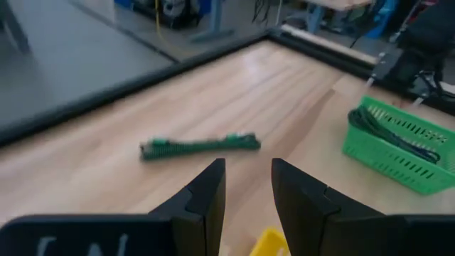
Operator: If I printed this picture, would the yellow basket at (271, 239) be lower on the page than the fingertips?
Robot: yes
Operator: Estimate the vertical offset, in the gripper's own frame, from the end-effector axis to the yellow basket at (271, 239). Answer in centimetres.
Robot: 10.0 centimetres down
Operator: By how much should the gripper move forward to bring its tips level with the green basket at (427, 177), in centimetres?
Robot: ~16.7 centimetres
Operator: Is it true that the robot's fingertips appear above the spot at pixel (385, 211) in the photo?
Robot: yes
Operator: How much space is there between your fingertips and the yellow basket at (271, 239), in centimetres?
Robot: ~11.8 centimetres
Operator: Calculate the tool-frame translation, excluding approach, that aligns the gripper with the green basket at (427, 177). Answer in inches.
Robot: 9.9 inches right, 4.2 inches down
